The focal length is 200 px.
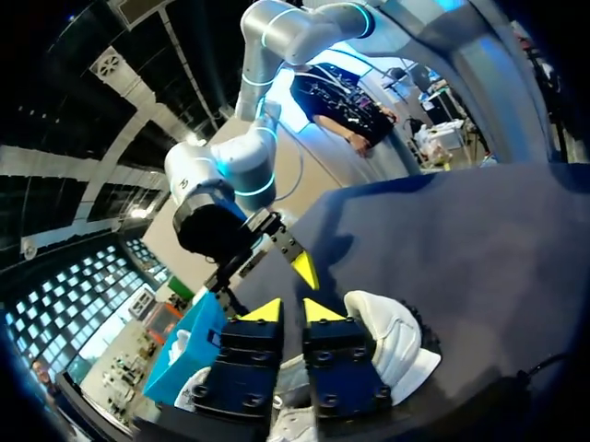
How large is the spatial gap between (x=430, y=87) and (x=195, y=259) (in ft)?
12.280

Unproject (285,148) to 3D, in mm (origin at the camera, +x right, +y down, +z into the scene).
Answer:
(-89, -854, 2049)

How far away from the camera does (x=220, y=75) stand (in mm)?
4230

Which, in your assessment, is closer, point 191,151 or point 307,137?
point 191,151

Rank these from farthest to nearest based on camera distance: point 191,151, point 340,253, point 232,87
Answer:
point 232,87 > point 340,253 > point 191,151

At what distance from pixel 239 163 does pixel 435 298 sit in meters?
0.376

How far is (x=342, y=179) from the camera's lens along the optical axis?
218.0 centimetres

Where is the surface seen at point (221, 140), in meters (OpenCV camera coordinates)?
(-0.742, -0.883, 1.787)

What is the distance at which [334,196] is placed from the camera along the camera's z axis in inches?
32.83

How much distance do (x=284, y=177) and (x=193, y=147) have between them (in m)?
1.856

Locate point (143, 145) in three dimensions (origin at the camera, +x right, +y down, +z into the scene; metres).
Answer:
(-4.918, -2.645, 4.574)

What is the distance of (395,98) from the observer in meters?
2.070

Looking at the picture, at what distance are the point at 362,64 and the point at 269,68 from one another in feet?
5.481

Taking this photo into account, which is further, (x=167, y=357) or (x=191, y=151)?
(x=167, y=357)

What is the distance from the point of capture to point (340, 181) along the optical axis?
7.168 ft

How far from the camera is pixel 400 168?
106.8 cm

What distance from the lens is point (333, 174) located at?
7.071 feet

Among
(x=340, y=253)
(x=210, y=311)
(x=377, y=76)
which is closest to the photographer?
(x=340, y=253)

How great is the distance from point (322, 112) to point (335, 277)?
99.3 cm

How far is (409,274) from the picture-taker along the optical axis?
246 millimetres

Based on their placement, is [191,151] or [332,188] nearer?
[191,151]

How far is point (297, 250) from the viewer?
0.205m

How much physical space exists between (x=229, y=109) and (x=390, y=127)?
20.102ft
